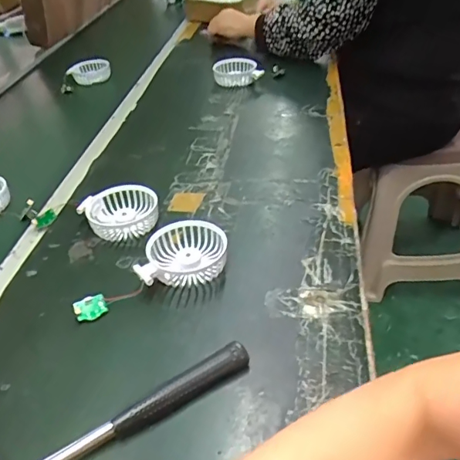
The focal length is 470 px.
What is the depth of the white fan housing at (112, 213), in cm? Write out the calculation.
Opposite edges: (76, 211), (158, 211)
Actual size ≈ 10.9 cm
Size in pixels = 158 - 76 = 82 px
Distance from the camera = focal length * actual size / size in pixels = 470 * 10.9 / 82 = 62.5 cm
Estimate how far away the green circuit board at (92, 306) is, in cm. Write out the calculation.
Opposite edges: (75, 314), (105, 301)
Actual size ≈ 3.5 cm
Size in pixels = sqrt((105 - 75)^2 + (314 - 301)^2) = 33 px
Distance from the camera = focal length * actual size / size in pixels = 470 * 3.5 / 33 = 49.8 cm
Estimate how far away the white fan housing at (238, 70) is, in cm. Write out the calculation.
Opposite edges: (213, 75), (264, 70)
Actual size ≈ 11.2 cm
Size in pixels = sqrt((264 - 213)^2 + (75 - 70)^2) = 51 px
Distance from the camera = focal length * actual size / size in pixels = 470 * 11.2 / 51 = 103.2 cm
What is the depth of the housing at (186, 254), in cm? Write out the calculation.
Opposite edges: (133, 265), (224, 265)
Actual size ≈ 10.6 cm
Size in pixels = 224 - 133 = 91 px
Distance from the camera = focal length * actual size / size in pixels = 470 * 10.6 / 91 = 54.7 cm
